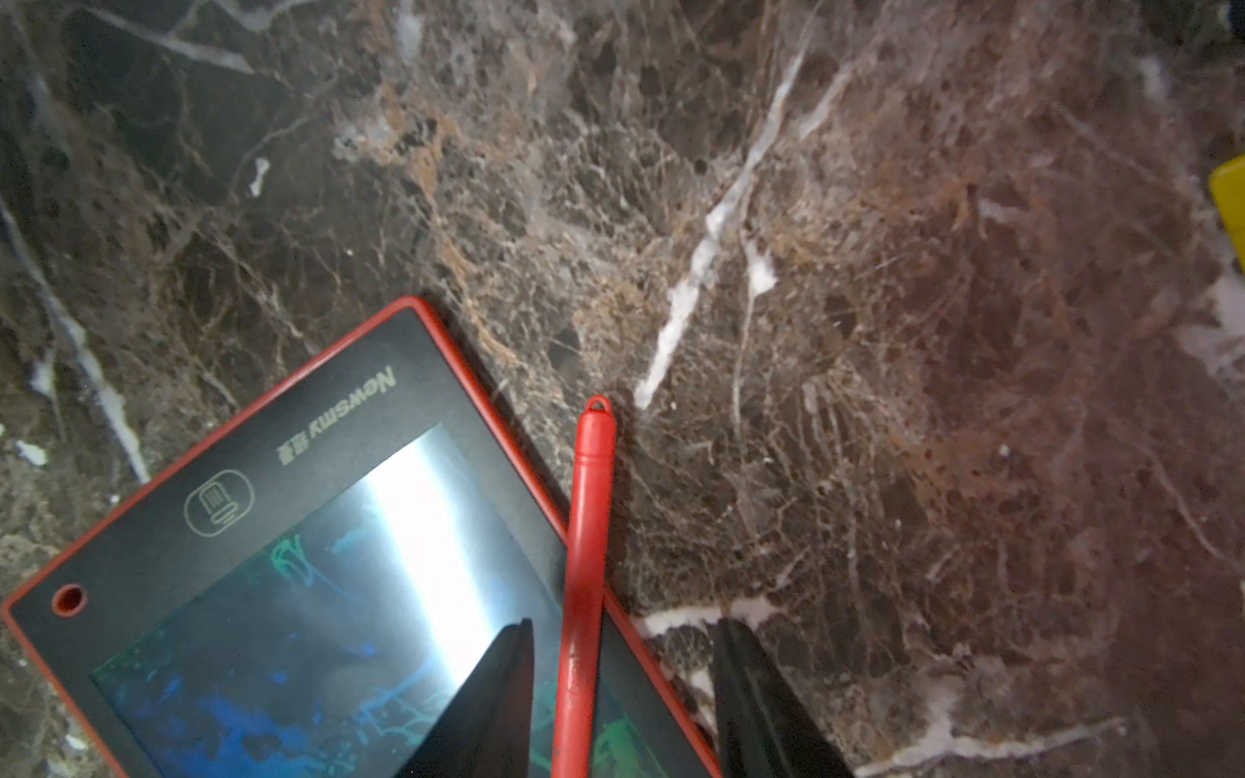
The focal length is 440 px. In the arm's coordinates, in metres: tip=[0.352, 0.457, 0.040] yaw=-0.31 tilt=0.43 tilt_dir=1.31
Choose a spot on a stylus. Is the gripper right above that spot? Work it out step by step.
Stylus: at (586, 538)
Going straight down, the gripper lands at: (621, 606)
Offset right in the picture ≈ -0.008 m
Offset up in the picture ≈ 0.018 m
Picture right, in the arm's axes = (cos(yaw), sin(yaw)) = (cos(-0.31), sin(-0.31)) = (0.952, -0.305)
Picture up, in the arm's axes = (-sin(yaw), cos(yaw)) = (0.305, 0.952)
Move = offset right × picture right + offset up × picture up = -0.008 × (0.952, -0.305) + 0.018 × (0.305, 0.952) = (-0.002, 0.020) m
Target = tip + move = (0.352, 0.457) + (-0.002, 0.020) = (0.350, 0.477) m
Length of the move = √((-0.002)² + 0.020²) = 0.02010 m
Lined up (within 0.02 m)? 0.02010 ≥ 0.02, so no
